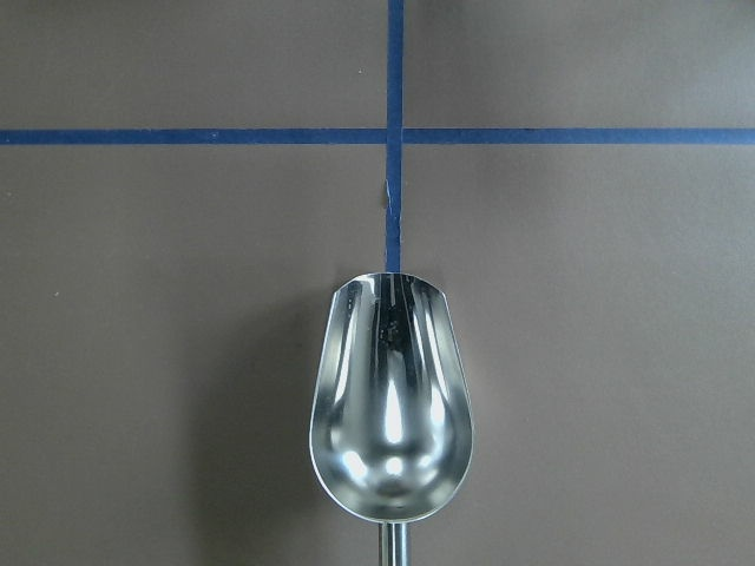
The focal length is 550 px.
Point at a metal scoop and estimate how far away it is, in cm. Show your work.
Pixel: (392, 419)
Endpoints: (312, 419), (471, 419)
Size in pixels = 471 - 312 = 159 px
True size: about 9.5 cm
Distance from the camera = focal length * true size / size in pixels = 550 * 9.5 / 159 = 32.9 cm
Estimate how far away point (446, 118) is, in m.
0.355
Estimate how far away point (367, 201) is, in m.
0.357
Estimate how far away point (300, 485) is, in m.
0.363
